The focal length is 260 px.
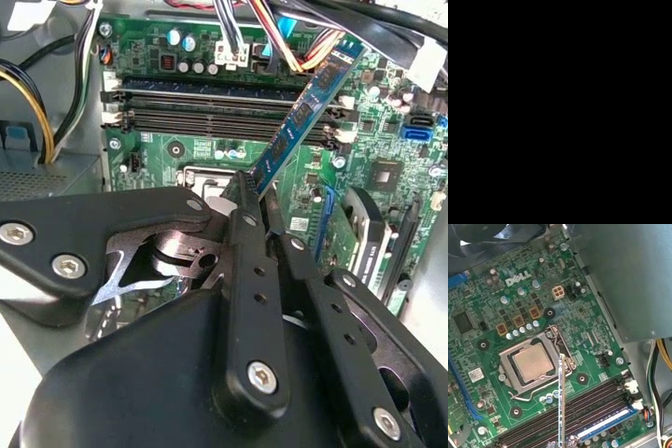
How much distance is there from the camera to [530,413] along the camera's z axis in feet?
0.85

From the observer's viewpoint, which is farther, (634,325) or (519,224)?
(634,325)

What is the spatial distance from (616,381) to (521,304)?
0.408 ft

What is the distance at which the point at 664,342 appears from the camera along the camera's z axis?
263 mm

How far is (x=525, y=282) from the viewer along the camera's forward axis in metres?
0.27

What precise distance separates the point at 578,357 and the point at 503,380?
0.261 feet

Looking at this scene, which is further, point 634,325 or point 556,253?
point 556,253

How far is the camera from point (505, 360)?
0.26 m

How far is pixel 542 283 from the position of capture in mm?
272

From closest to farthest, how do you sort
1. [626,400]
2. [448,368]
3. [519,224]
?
[519,224] → [448,368] → [626,400]

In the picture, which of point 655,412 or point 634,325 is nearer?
point 634,325

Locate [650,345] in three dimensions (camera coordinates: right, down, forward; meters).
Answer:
(0.097, 0.011, 0.285)

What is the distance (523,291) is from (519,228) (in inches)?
2.77

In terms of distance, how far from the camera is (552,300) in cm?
27.2

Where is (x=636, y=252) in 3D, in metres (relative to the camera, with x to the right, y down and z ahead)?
(0.052, -0.057, 0.183)

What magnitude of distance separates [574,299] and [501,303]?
0.07m

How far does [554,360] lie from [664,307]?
0.392ft

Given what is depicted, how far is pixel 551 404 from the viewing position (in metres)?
0.26

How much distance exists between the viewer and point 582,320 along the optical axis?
10.80 inches

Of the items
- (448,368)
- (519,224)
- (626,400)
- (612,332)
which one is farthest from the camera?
(612,332)

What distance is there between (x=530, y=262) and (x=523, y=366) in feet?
0.35

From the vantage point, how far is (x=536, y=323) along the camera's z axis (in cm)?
26.1

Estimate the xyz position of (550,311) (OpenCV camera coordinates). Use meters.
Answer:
(-0.010, -0.025, 0.270)
